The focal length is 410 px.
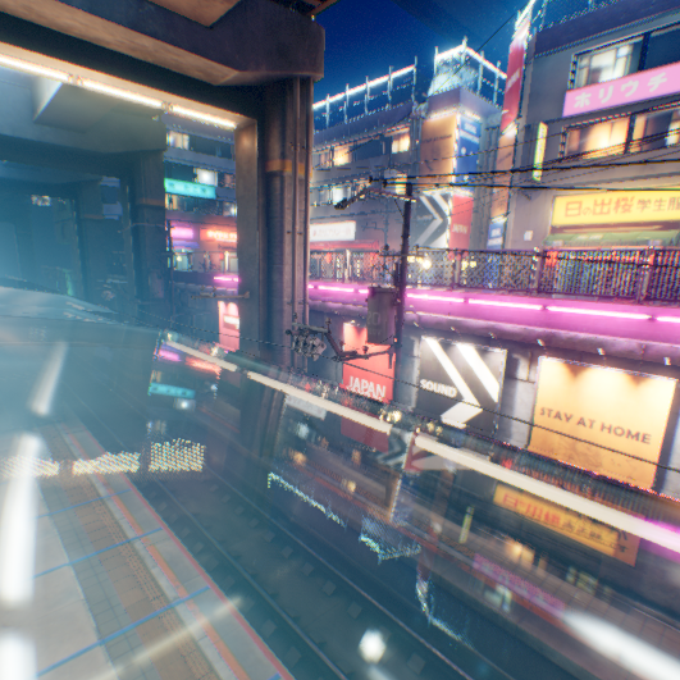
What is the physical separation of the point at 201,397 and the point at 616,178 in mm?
23398

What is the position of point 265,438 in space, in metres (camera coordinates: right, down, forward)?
(-3.05, 4.10, 16.60)

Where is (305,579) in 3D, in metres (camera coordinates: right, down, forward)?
(-1.01, 7.04, 11.58)

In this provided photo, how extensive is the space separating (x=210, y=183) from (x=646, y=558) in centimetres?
4803

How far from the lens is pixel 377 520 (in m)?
12.5

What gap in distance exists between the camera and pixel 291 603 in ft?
35.0

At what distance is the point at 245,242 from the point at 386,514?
1096cm

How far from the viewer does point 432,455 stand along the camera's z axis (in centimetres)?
1275

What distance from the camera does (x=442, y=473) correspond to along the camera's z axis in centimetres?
1253

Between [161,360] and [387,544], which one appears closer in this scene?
[387,544]

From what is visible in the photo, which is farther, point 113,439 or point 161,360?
point 161,360

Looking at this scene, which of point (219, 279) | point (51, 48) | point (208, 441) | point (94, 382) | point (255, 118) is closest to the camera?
point (51, 48)

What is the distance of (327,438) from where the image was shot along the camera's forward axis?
17.6m

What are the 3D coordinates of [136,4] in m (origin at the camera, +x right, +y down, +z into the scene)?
(-4.90, -8.01, 10.37)

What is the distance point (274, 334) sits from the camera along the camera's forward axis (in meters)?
15.6

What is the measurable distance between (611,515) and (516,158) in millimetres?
23670

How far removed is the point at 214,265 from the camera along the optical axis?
46.6 m

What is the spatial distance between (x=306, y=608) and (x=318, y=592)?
652 millimetres

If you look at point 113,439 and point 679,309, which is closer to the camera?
point 679,309

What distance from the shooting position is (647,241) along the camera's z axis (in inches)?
677

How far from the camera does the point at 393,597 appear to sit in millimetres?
11103

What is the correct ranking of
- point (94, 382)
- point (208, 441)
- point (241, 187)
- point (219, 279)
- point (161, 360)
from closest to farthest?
1. point (241, 187)
2. point (208, 441)
3. point (219, 279)
4. point (161, 360)
5. point (94, 382)

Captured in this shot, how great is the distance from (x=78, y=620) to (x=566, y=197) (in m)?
23.9
